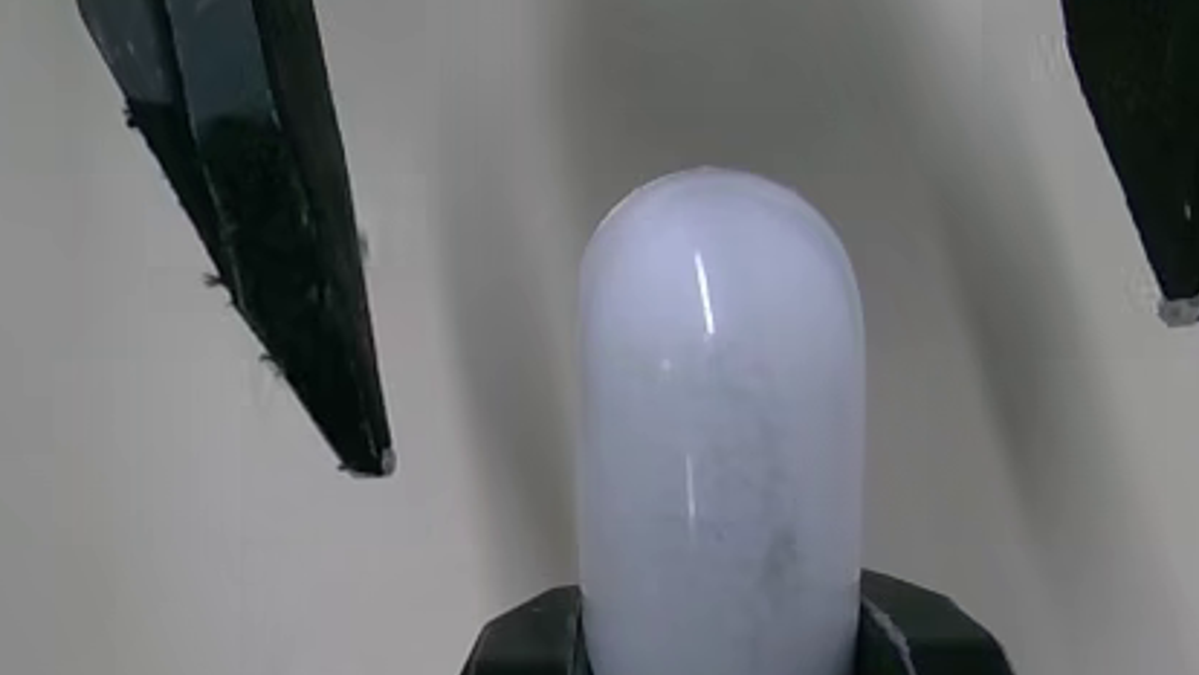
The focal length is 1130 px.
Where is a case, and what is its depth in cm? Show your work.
Location: (716, 502)
Edges: (577, 514), (861, 514)
Span in pixels = 861 - 577 = 284 px
Physical span: about 2.0 cm
Depth = focal length * physical span / span in pixels = 1130 * 2.0 / 284 = 8.0 cm
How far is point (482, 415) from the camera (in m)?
0.185
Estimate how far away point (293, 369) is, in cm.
8.7
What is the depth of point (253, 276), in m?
0.084
